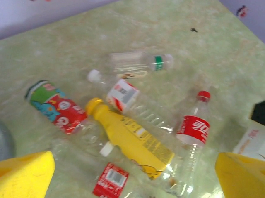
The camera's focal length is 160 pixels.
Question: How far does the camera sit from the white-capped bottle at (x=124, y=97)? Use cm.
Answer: 34.8 centimeters

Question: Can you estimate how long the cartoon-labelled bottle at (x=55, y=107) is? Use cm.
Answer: 12.2 centimeters

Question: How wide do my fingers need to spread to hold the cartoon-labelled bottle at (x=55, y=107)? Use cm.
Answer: 5.4 centimeters

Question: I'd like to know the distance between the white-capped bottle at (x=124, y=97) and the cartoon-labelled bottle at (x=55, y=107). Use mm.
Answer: 138 millimeters

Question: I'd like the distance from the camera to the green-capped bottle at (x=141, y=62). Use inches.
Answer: 15.7 inches

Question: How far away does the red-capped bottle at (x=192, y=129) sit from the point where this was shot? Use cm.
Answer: 33.8 centimeters

